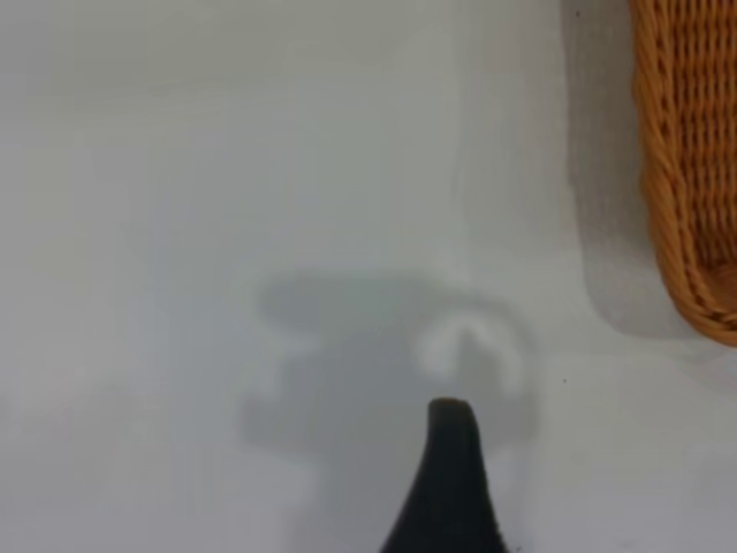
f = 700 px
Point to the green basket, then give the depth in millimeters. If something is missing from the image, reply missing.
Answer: missing
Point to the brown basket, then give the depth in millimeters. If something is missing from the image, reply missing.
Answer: column 690, row 161, 385 millimetres
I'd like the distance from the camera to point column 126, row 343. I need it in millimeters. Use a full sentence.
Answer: The camera sees point column 126, row 343 at a depth of 402 millimetres.
